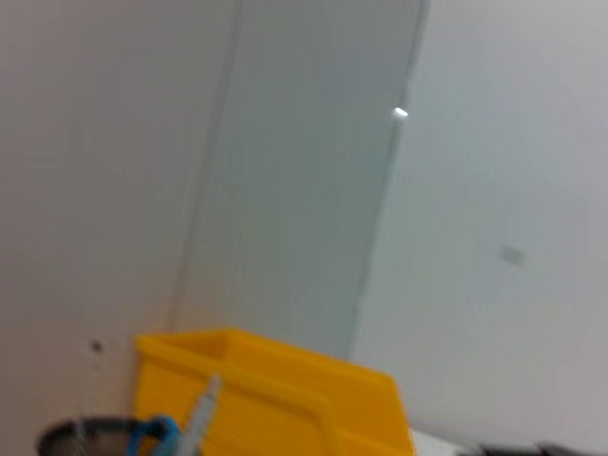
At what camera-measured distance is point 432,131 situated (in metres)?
0.85

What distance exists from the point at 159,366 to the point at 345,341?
16.79 inches

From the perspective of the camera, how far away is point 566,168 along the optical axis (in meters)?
0.77

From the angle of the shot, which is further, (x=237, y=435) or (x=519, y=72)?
(x=519, y=72)

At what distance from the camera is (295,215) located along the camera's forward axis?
67.5cm

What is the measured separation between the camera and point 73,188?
41.6cm

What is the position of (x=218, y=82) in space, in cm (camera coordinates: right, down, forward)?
(-7.1, -13.4, 52.2)

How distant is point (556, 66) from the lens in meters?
0.78

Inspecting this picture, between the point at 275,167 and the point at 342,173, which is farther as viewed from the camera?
the point at 342,173

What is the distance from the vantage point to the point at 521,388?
76.6cm

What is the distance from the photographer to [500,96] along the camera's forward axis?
0.81 m

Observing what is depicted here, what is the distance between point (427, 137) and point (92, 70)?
552mm

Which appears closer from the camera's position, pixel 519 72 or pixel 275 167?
pixel 275 167

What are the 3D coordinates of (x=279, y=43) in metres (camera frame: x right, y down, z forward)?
(-0.018, -0.189, 0.586)

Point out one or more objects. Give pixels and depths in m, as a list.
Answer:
- pen holder (86, 440): 0.327 m
- yellow trash can (276, 400): 0.424 m

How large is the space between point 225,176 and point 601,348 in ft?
1.71

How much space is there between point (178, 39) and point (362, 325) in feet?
1.75

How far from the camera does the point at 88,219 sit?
43.2cm
